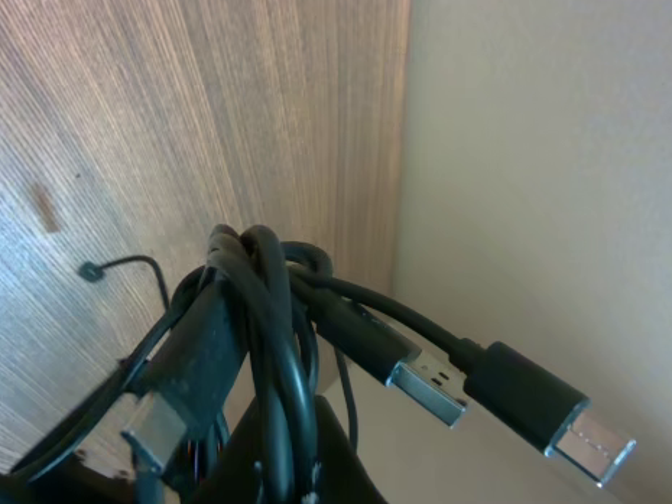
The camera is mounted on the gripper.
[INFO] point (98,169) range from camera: 29cm.
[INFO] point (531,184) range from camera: 50cm.
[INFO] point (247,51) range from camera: 33cm.
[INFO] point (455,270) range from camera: 69cm.
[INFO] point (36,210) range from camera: 27cm.
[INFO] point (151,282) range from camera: 38cm.
